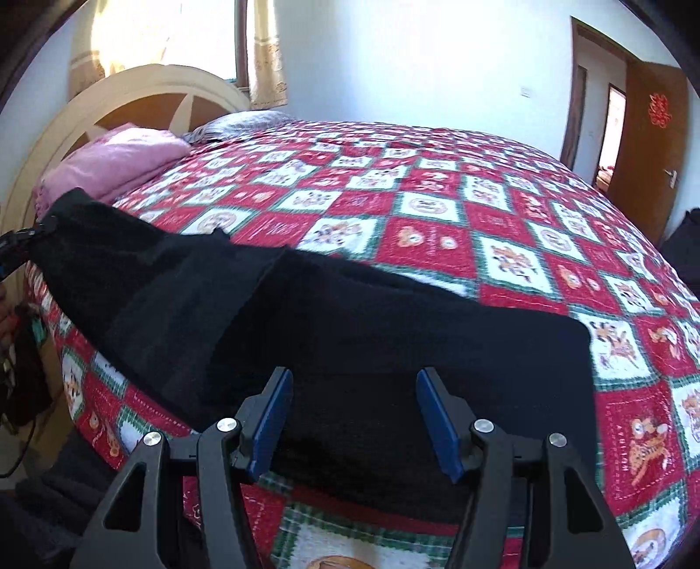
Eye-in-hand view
1. Give me the depth of the spot at (432,115). In centimeters, please.
approximately 177.9 cm
2. Give me the depth of the spot at (309,318). In centimeters, please.
approximately 16.8 cm
3. Give me the depth of the spot at (450,243). In centimeters, please.
approximately 25.9 cm
